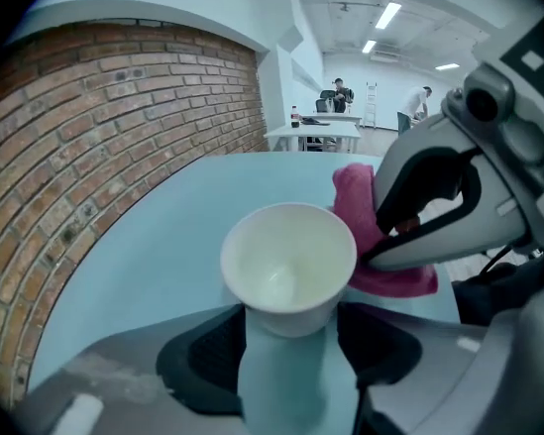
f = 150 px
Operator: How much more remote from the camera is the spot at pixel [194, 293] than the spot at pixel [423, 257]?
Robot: 10.7 centimetres
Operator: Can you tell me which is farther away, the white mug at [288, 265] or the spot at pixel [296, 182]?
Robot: the spot at pixel [296, 182]
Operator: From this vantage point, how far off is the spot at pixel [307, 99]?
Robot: 247.2 centimetres
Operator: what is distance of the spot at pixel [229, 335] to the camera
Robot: 6.0 centimetres
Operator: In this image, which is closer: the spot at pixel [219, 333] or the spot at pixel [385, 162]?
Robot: the spot at pixel [219, 333]
